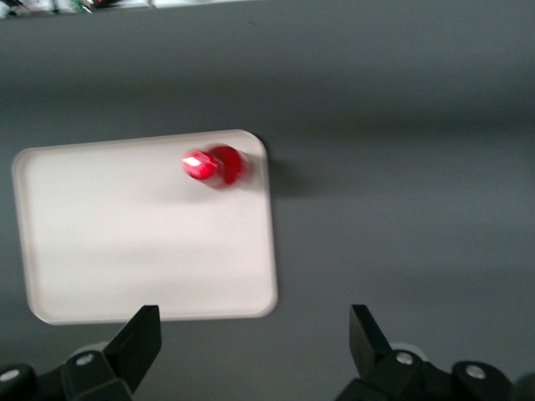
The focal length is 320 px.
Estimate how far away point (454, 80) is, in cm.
44.1
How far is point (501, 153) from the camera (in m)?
0.444
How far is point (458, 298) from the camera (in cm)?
45.8
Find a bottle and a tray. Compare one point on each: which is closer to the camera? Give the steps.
Bottle: pixel (216, 165), depth ≈ 32.6 cm
Tray: pixel (126, 243), depth ≈ 47.9 cm
Comparison: 32.6 < 47.9
Closer: bottle
